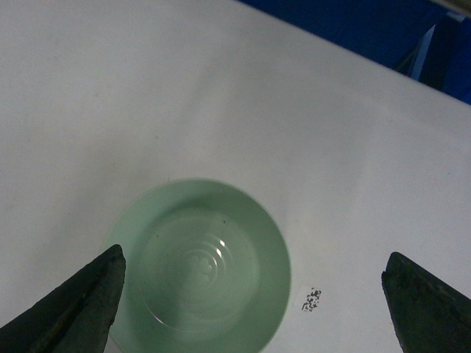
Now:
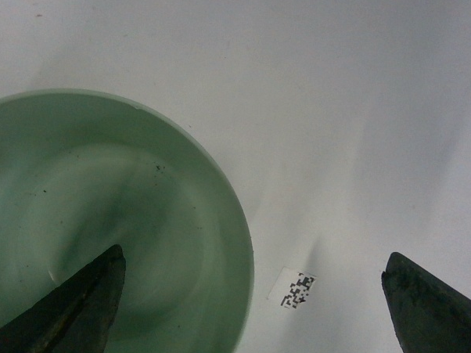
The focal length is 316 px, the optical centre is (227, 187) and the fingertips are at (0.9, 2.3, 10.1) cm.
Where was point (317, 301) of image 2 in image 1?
[324, 307]
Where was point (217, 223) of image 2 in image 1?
[263, 253]
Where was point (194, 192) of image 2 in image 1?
[248, 235]
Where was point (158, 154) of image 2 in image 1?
[226, 213]
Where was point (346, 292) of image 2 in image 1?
[343, 300]
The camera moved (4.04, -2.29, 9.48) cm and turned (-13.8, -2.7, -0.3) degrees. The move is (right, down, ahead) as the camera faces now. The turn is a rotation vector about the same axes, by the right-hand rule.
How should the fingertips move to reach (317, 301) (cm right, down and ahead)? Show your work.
Same point in image 1: (324, 307)
Lens distortion: small
Corrected for the turn = (324, 307) rotated by (13.8, 2.7, 0.3) degrees = (334, 227)
Parallax in y = 227 - 301 = -74 px
Pixels from centre = 227 - 187 = 40 px
Depth = (focal length * move down - pixels from centre * move ahead) / parallax = (316 * (-2.29) - 40 * 9.48) / (-74) = (-723.64 - 379.2) / (-74) = -1102.84 / (-74) = 14.9 cm
Right of the camera = (x - centre x) * depth / focal length = (317 - 227) * 14.9 / 316 = 4.2 cm
Down from the camera = (y - centre y) * depth / focal length = (301 - 187) * 14.9 / 316 = 5.4 cm
From the fingertips = (right, down, depth) - fingertips = (4.2, 5.4, 14.9) - (0.9, 2.3, 10.1) = (3.3, 3.1, 4.8) cm
Between the fingers? no
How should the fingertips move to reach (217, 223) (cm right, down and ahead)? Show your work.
Same point in image 1: (263, 253)
Lens distortion: small
Corrected for the turn = (263, 253) rotated by (13.8, 2.7, 0.3) degrees = (277, 176)
Parallax in x = 277 - 217 = 60 px
Pixels from centre = 277 - 227 = 50 px
Depth = (focal length * move right - pixels from centre * move ahead) / parallax = (316 * 4.04 - 50 * 9.48) / 60 = (1276.64 - 474) / 60 = 802.64 / 60 = 13.4 cm
Right of the camera = (x - centre x) * depth / focal length = (217 - 227) * 13.4 / 316 = -0.4 cm
Down from the camera = (y - centre y) * depth / focal length = (223 - 187) * 13.4 / 316 = 1.5 cm
From the fingertips = (right, down, depth) - fingertips = (-0.4, 1.5, 13.4) - (0.9, 2.3, 10.1) = (-1.3, -0.8, 3.3) cm
Between the fingers? no
